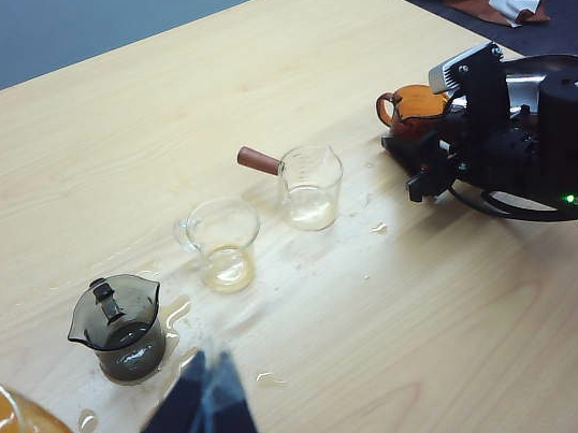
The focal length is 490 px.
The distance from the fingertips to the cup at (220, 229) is 37.9 centimeters.
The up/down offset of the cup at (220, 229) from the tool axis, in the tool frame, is 19.5 centimeters down.
